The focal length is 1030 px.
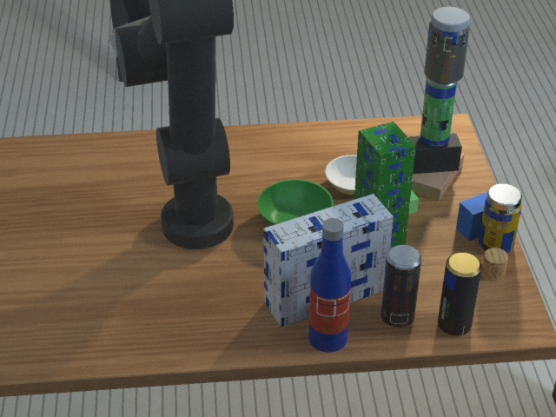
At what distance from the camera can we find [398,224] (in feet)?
5.67

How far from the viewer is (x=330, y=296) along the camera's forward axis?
149.9 centimetres

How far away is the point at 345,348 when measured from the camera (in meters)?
1.58

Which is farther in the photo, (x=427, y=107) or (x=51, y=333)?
(x=427, y=107)

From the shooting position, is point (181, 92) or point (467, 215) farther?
point (467, 215)

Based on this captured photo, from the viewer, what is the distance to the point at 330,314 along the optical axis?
152.2cm

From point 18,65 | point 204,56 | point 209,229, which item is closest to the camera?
point 204,56

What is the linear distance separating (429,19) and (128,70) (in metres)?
2.76

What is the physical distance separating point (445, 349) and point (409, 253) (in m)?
0.16

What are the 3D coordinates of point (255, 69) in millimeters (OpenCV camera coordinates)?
(-84, -523, 3895)

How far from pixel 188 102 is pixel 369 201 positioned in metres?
0.32

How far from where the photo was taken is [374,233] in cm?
158.2

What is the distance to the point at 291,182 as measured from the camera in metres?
1.84

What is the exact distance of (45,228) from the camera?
5.902 feet

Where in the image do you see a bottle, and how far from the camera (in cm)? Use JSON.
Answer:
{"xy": [330, 291], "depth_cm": 149.3}

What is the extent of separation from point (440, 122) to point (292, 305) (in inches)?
17.70

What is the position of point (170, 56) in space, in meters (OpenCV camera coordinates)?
(-0.157, -0.222, 1.510)

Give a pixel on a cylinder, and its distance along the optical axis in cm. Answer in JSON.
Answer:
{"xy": [494, 264], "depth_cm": 167.2}

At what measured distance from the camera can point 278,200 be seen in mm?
1835
